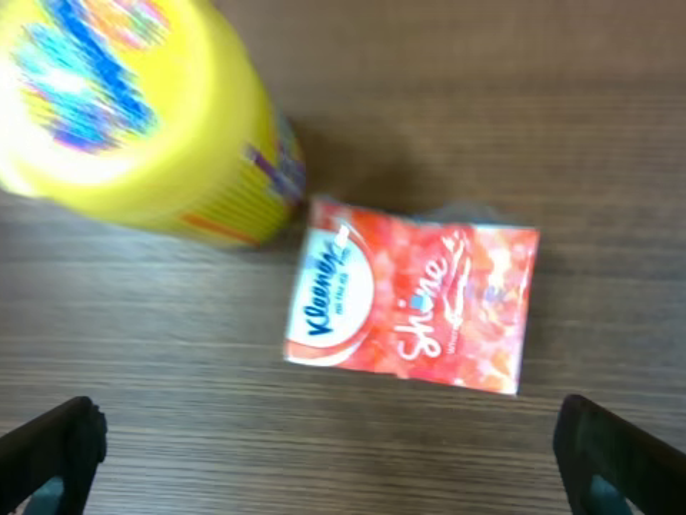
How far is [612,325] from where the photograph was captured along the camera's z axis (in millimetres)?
167

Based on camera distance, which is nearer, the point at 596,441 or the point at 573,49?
the point at 596,441

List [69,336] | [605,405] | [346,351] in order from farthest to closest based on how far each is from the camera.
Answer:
[69,336]
[605,405]
[346,351]

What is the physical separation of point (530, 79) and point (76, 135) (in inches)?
6.13

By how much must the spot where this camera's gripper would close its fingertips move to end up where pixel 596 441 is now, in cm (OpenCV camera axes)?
(4.8, -0.2, -1.4)

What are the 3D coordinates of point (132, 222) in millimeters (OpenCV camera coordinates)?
(-49, -8, 105)

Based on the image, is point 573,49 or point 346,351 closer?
point 346,351

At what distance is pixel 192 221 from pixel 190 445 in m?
0.11

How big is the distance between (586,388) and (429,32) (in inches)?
5.70

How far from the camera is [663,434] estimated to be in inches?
6.41

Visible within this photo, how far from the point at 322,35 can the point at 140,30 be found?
110mm

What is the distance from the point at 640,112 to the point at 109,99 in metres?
0.17

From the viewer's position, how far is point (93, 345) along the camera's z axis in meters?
0.19

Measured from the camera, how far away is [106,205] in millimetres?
95

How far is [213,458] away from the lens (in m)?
0.18

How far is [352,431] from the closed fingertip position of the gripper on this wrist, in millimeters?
85

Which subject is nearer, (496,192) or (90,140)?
(90,140)

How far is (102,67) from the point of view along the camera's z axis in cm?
8.8

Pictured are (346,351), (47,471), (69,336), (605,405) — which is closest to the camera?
(47,471)

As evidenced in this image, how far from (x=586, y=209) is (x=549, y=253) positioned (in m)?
0.02

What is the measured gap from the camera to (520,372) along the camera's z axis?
169 millimetres

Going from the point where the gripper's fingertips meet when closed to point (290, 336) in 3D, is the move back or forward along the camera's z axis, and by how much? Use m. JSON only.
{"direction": "forward", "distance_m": 0.053}

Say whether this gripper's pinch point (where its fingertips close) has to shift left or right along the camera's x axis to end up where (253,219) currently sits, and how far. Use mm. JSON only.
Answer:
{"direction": "left", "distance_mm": 24}

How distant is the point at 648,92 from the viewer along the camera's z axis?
0.17m

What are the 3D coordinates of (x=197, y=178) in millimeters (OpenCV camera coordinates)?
(-32, -17, 100)

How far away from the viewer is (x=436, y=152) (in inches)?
6.97

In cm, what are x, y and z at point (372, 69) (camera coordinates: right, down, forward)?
(1.1, -7.4, 18.2)
